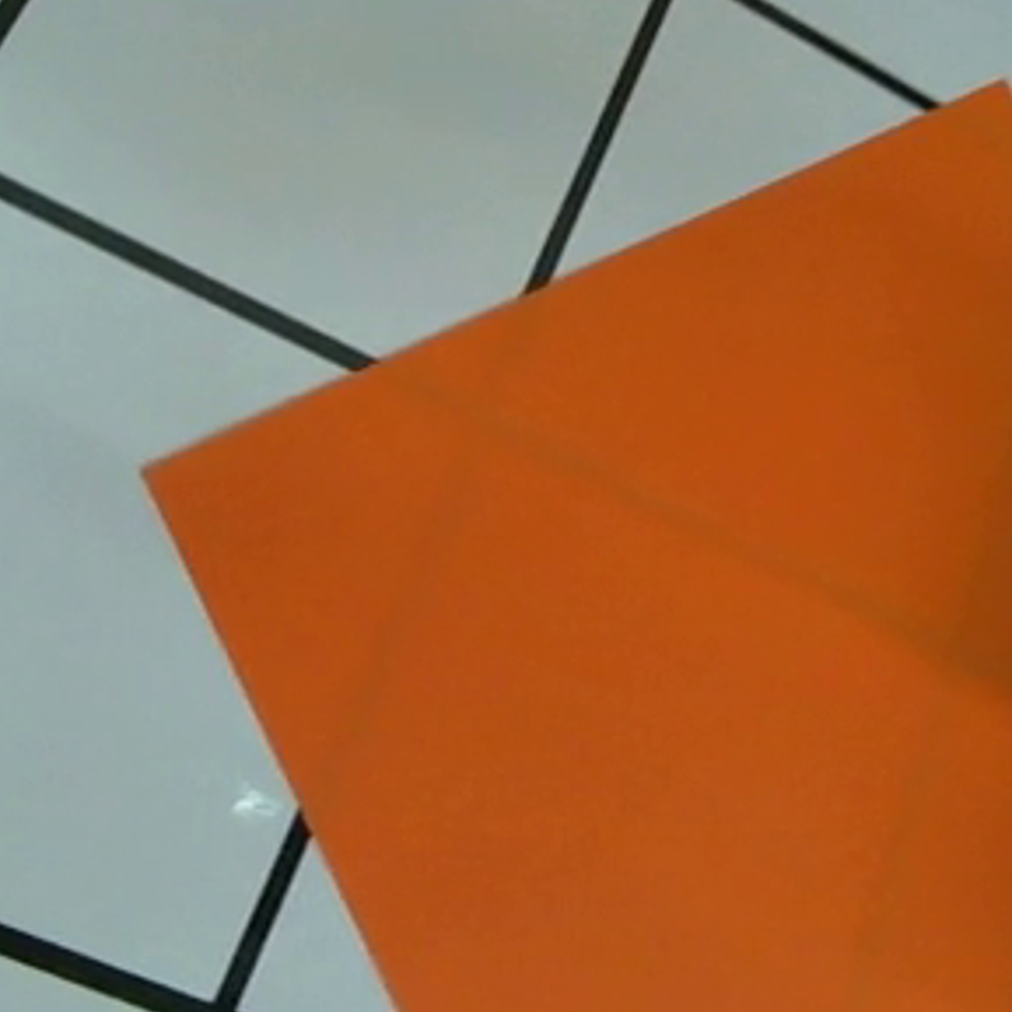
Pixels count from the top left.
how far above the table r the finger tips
5.3 in
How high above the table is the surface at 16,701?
0.0 in
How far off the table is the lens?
9.0 in
